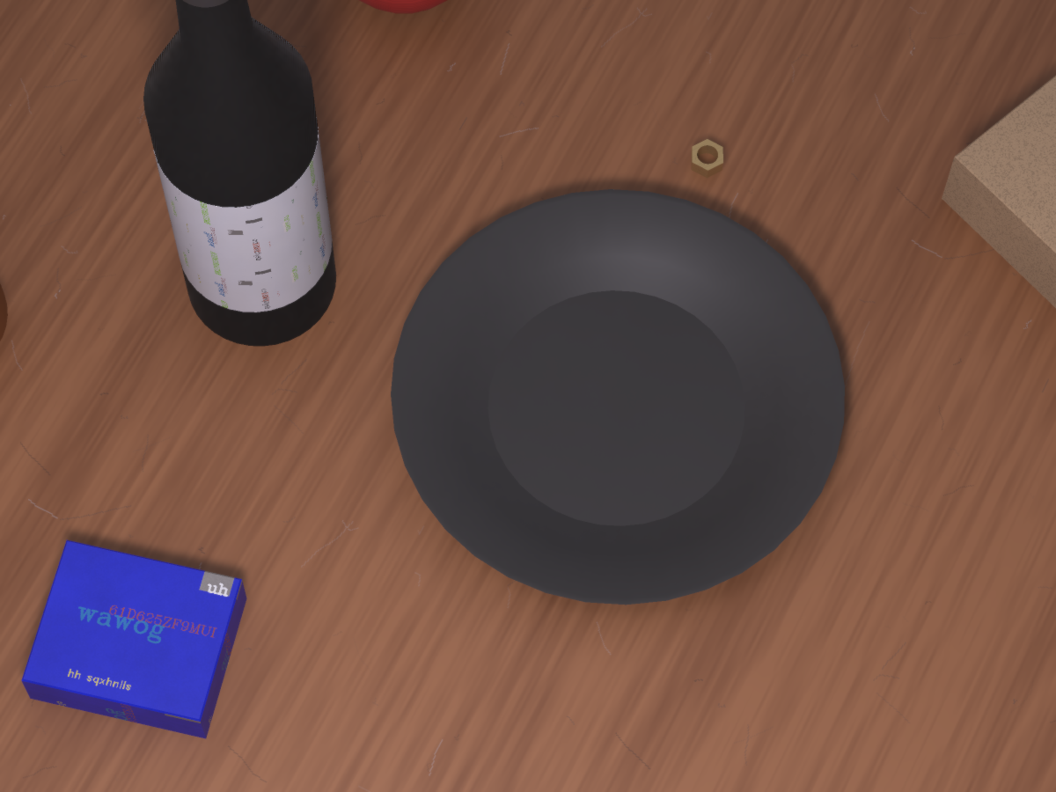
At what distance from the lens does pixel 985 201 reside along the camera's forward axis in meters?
1.408

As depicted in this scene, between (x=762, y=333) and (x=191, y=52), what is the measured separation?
352 mm

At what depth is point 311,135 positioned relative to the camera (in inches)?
49.85

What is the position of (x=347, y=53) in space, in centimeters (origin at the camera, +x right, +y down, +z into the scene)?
(-9.6, -18.1, 147.9)

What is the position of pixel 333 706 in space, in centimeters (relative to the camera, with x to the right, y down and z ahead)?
(-9.2, 14.8, 133.3)

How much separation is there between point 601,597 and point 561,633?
3.2 centimetres

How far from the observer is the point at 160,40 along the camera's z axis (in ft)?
4.860

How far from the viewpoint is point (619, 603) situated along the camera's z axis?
4.365ft

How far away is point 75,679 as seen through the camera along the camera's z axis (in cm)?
130.8

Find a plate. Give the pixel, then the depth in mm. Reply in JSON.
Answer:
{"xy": [618, 397], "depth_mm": 1395}

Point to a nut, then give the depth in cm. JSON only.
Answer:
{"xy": [709, 150], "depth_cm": 145.2}

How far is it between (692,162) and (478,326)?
0.145 meters

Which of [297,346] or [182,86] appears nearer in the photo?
[182,86]

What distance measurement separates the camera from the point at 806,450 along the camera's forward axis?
1.369 meters

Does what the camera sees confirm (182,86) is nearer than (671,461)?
Yes

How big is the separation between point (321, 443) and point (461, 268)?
4.42 inches

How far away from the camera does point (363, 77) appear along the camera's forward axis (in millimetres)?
1473

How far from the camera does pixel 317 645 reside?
1.346 meters

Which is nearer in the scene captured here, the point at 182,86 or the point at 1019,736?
the point at 182,86
